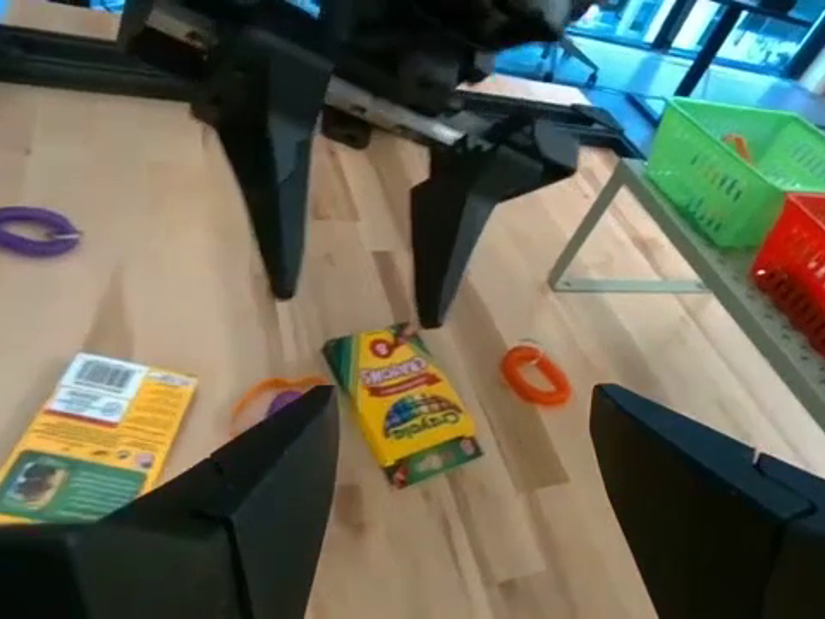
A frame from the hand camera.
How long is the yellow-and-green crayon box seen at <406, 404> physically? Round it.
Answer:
~11cm
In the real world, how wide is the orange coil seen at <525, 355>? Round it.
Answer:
~6cm
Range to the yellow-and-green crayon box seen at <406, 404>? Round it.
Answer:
~37cm
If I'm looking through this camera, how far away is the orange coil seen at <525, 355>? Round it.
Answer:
~44cm
